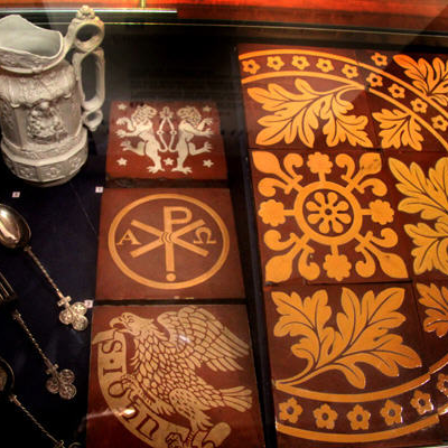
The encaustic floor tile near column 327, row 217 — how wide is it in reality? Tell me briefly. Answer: Maybe 15.8 cm.
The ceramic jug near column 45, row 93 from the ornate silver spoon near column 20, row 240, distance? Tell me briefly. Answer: approx 17.5 cm
